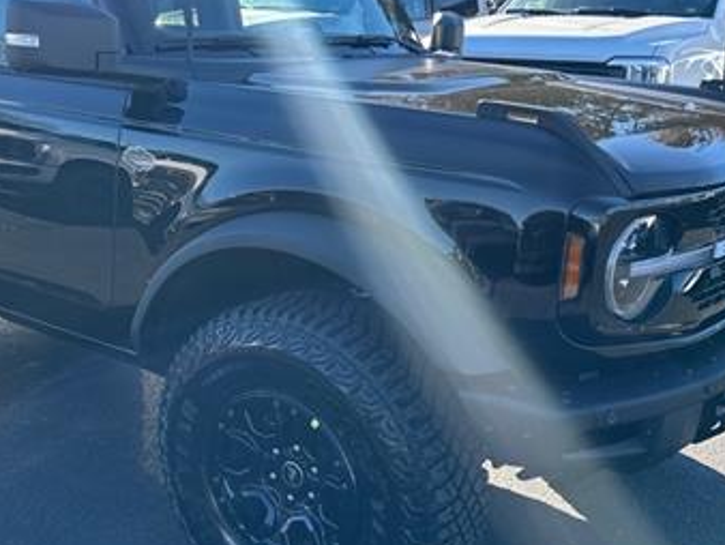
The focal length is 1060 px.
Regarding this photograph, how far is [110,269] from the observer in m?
3.19

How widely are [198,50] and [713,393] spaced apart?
1774 millimetres

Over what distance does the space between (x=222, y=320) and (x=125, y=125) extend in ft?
2.19

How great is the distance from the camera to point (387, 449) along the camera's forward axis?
257cm

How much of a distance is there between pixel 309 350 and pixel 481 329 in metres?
0.44

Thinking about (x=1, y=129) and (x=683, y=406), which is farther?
(x=1, y=129)

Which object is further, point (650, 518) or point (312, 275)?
point (650, 518)

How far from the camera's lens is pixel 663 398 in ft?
8.50

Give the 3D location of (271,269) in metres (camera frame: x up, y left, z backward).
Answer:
(0.01, 0.26, -2.96)

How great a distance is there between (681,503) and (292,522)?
162 centimetres

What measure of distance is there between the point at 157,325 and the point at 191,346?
261mm

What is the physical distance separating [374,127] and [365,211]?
243 mm

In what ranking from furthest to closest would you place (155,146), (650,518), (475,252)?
(650,518) > (155,146) > (475,252)

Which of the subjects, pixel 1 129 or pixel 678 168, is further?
pixel 1 129

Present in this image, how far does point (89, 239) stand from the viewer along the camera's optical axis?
3219 mm

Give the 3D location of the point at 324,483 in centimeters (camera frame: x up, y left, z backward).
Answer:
(-56, 10, -278)

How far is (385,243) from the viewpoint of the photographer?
8.68 feet

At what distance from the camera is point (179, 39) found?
3.25m

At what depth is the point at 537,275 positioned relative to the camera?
2485 millimetres

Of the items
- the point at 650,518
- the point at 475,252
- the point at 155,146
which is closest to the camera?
the point at 475,252

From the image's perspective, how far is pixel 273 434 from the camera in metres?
2.86

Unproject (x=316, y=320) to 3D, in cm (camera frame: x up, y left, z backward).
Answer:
(-12, 12, -272)

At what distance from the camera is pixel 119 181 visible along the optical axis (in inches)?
122
